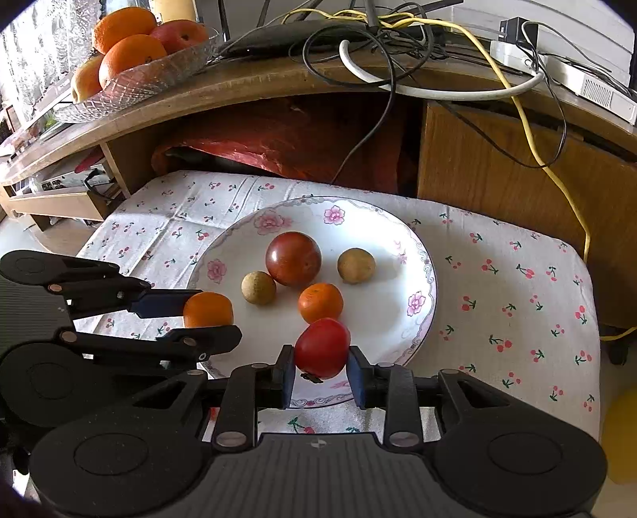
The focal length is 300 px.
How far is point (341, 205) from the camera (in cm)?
25.5
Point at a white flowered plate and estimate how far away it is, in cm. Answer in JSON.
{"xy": [417, 255], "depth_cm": 20.8}
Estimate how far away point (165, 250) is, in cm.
28.8
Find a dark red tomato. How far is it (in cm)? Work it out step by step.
Position in the image: (293, 259)
Edges: (268, 246), (318, 272)
Size in pixels = √((318 − 268)² + (272 − 246)²) = 56 px
Physical size ≈ 4.2 cm
Distance = focal length × physical size / size in pixels = 300 × 4.2 / 56 = 22.5 cm
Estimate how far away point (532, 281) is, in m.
0.21
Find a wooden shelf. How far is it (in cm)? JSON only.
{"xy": [278, 83], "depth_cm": 20.9}
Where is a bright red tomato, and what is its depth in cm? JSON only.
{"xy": [322, 348], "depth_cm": 14.3}
